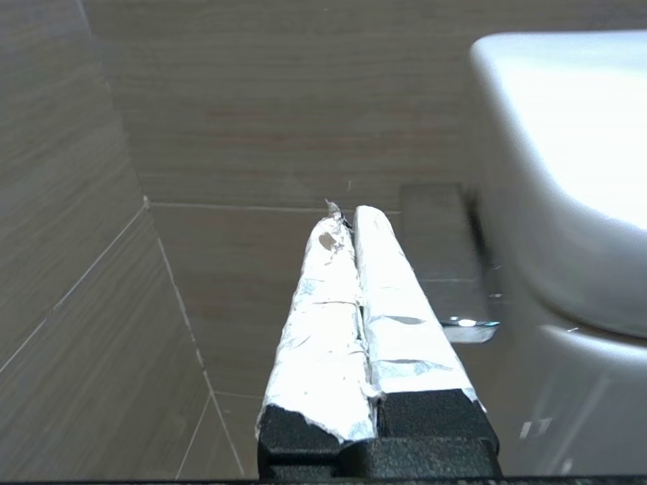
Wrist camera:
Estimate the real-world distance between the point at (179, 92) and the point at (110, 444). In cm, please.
That's roughly 34.2 cm.
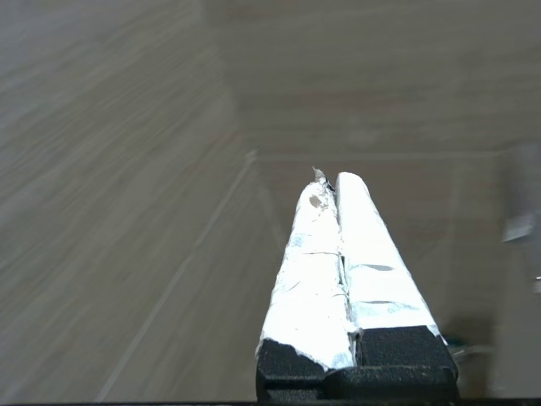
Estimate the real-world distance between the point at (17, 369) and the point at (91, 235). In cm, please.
That's roughly 8.5 cm.
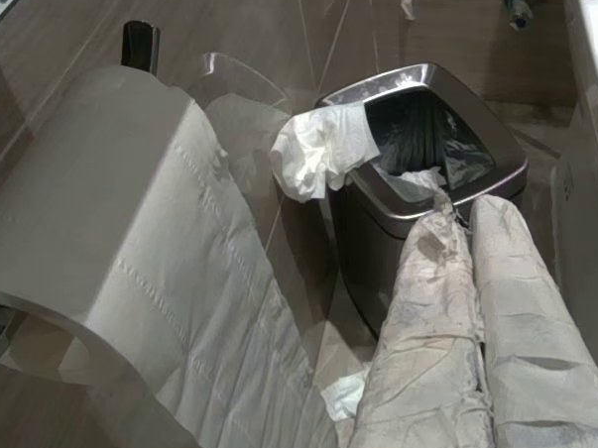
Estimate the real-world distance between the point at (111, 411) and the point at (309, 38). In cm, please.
That's roughly 48.2 cm.
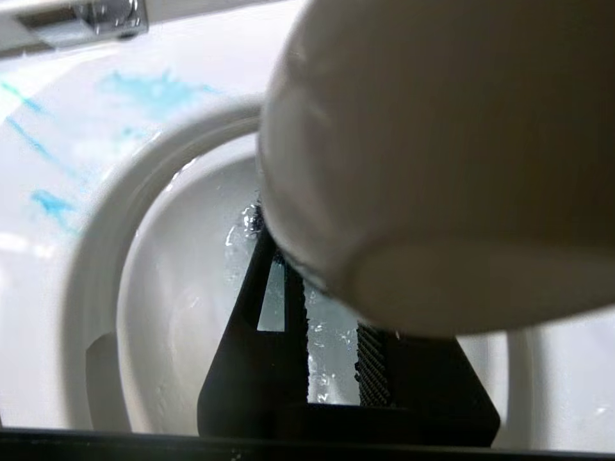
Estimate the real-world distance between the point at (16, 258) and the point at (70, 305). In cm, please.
That's roughly 4.2 cm.
